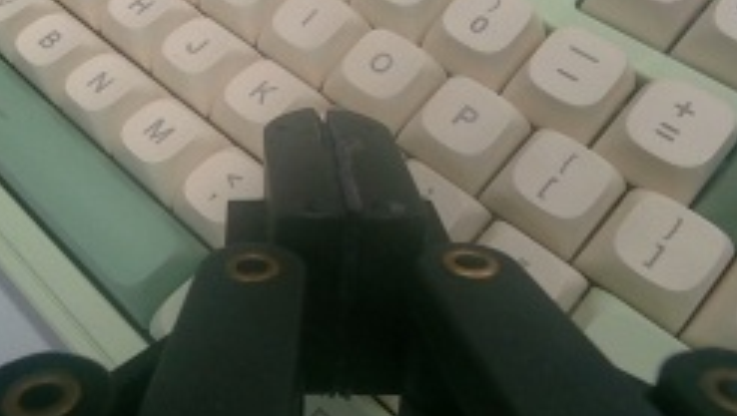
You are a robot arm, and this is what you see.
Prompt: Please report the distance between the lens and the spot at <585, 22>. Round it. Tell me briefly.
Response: The depth of the spot at <585, 22> is 5 in.

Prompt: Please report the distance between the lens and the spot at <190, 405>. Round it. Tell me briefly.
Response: The depth of the spot at <190, 405> is 2 in.

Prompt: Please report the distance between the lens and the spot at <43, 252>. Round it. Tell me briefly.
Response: The depth of the spot at <43, 252> is 5 in.

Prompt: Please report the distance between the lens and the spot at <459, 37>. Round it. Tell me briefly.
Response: The depth of the spot at <459, 37> is 5 in.

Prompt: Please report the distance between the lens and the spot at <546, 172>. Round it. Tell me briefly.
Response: The depth of the spot at <546, 172> is 4 in.

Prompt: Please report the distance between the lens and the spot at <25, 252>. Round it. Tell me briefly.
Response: The depth of the spot at <25, 252> is 5 in.

